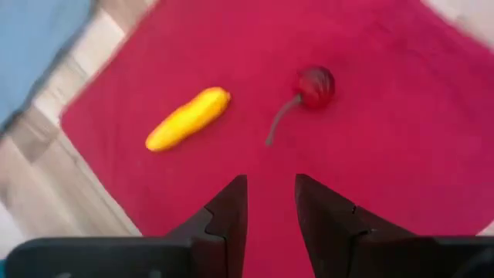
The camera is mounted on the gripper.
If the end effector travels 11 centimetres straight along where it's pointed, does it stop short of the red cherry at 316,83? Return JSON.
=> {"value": false}
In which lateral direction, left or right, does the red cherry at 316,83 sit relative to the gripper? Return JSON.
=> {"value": "right"}
